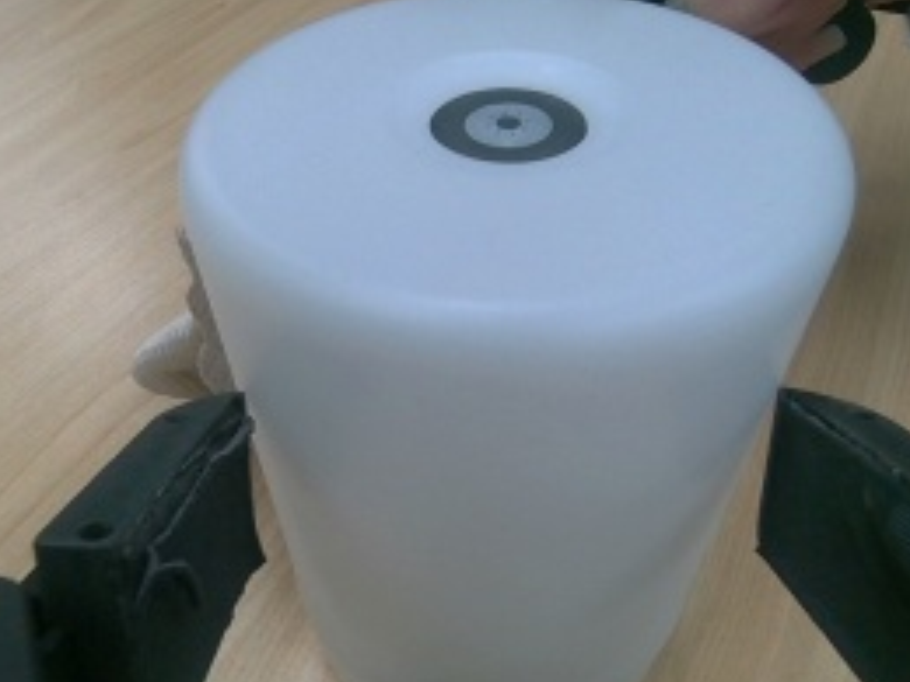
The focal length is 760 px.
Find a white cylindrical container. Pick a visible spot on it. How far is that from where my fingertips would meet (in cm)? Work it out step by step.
Where the fingertips would meet: pixel (495, 446), depth ≈ 11.4 cm
White cylindrical container: pixel (519, 176), depth ≈ 7.2 cm
Forward = object depth - fingertip depth = 7.2 - 11.4 = -4.2 cm
Right of the fingertips ≈ -0.1 cm
Down from the fingertips ≈ -2.8 cm
Straight-line distance = √(forward² + right² + down²) = √((-4.2)² + (-0.1)² + (-2.8)²) = 5.0 cm
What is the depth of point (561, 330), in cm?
6.2
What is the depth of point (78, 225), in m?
0.285
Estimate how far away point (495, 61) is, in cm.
8.5
